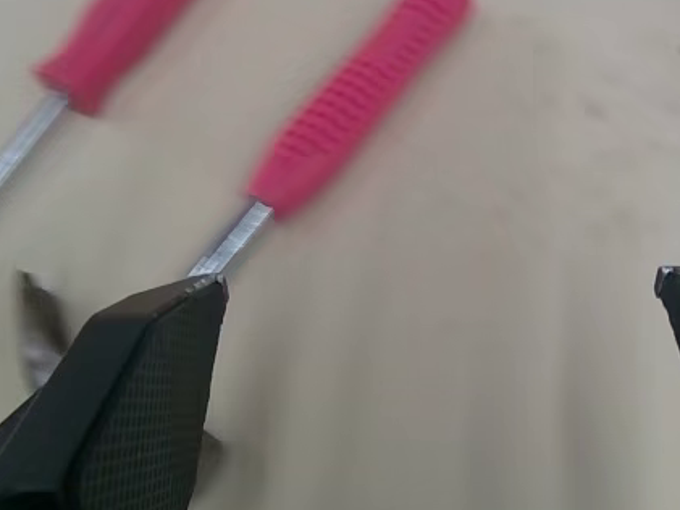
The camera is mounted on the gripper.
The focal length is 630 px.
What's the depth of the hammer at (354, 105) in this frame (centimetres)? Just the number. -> 19.3
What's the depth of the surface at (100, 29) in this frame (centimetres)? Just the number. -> 21.1
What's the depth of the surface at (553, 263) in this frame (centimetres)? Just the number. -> 17.7
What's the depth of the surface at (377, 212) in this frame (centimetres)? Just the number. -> 18.8
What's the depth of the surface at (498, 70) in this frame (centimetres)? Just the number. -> 20.8
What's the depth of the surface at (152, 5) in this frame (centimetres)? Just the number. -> 21.5
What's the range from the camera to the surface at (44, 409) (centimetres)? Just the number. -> 6.3
